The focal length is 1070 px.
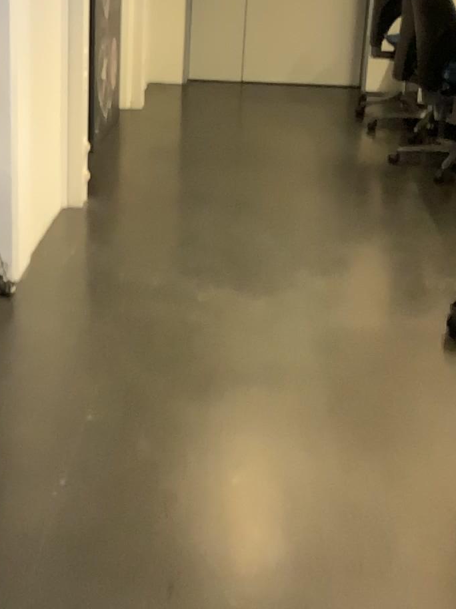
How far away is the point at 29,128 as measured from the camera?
4.21m

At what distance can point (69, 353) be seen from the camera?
3549mm

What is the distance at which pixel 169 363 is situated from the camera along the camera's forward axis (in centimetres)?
353

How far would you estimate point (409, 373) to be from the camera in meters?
3.58

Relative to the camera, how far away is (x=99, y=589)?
2457 millimetres

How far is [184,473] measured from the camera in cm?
293

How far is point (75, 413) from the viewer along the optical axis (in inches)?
125

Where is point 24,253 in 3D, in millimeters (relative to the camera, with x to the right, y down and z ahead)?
(-817, -202, 4250)

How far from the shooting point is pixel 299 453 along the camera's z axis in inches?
121

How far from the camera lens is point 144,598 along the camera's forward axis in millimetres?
2439
